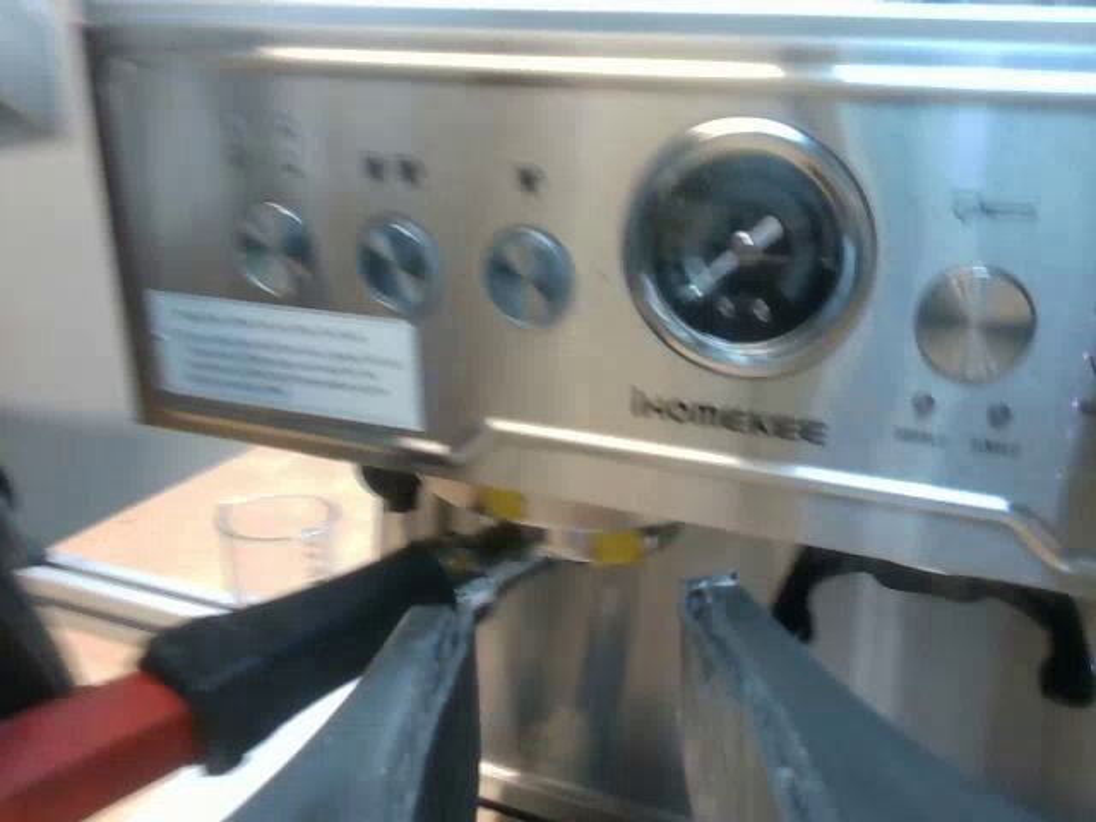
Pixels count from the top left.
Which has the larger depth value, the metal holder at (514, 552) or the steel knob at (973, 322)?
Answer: The metal holder is farther.
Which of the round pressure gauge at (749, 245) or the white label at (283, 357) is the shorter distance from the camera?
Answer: Pretty sure it's the round pressure gauge.
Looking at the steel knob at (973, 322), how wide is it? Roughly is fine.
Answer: The steel knob at (973, 322): about 2 centimetres.
